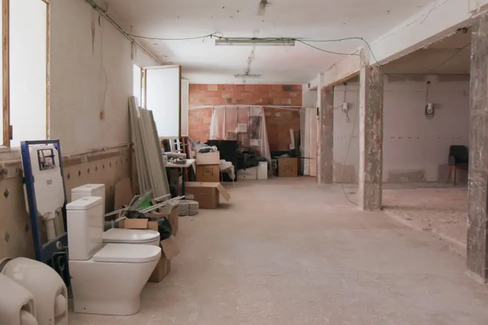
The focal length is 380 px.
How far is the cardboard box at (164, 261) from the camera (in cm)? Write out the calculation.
Endpoints: (173, 235), (158, 282)
Real size ≈ 38.3 cm
Size in pixels = sqrt((173 - 158)^2 + (282 - 235)^2) = 49 px
Depth = focal length * real size / size in pixels = 380 * 38.3 / 49 = 297.0 cm
